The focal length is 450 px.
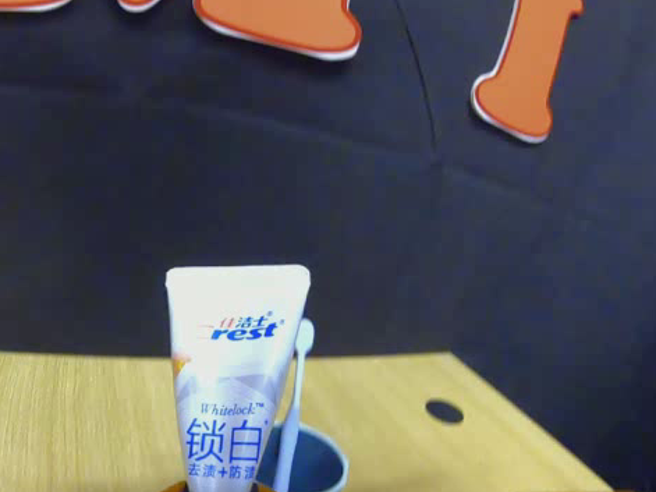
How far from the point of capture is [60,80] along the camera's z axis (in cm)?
30.8

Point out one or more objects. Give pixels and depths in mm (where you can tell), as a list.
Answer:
- toothpaste [234,399]: 109 mm
- toothbrush [295,379]
- cup [307,469]

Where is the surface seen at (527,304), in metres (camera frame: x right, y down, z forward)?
(0.386, 0.111, 0.789)

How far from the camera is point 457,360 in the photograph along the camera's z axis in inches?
30.32

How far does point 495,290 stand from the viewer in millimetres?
717

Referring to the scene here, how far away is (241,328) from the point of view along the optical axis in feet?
0.363

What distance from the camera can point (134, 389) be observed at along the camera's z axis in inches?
17.22

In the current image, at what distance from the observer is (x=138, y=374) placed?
18.34 inches

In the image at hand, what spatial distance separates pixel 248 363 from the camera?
0.364 ft

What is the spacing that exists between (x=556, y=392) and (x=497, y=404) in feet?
1.374

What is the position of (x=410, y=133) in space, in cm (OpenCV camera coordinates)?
(9.8, -14.6, 49.3)

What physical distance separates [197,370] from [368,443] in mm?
431

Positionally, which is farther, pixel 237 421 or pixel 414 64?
pixel 414 64

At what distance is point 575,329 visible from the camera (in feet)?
3.016

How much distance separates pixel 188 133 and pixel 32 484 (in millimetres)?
385

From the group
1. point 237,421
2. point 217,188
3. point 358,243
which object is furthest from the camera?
point 358,243

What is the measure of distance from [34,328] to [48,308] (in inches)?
1.45

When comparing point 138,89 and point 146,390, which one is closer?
point 138,89
